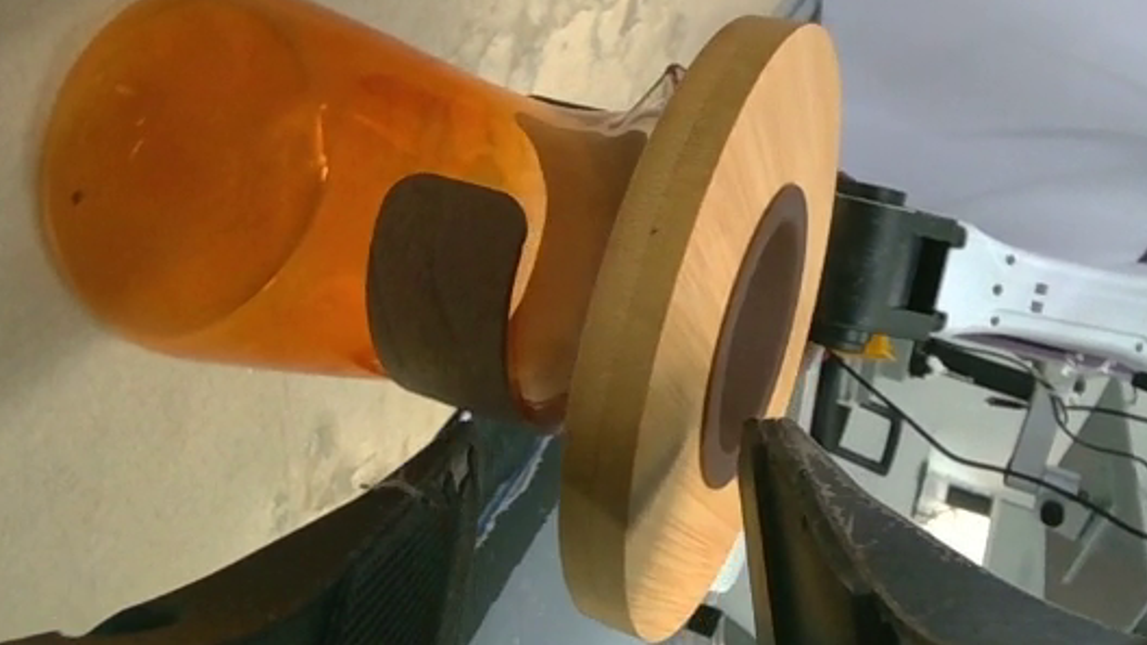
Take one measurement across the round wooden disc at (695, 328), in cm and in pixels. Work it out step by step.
True span ≈ 10.2 cm
Edge pixels: (621, 628), (773, 21)
Span in pixels = √((773 - 621)² + (628 - 21)²) = 626 px
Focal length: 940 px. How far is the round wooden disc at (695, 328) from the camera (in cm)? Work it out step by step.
Depth = focal length × true span / span in pixels = 940 × 10.2 / 626 = 15.3 cm
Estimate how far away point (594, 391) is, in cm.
13.2
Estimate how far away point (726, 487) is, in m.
0.184
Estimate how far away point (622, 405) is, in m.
0.132
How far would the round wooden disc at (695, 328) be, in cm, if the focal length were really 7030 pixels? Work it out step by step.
Depth = focal length × true span / span in pixels = 7030 × 10.2 / 626 = 114.5 cm
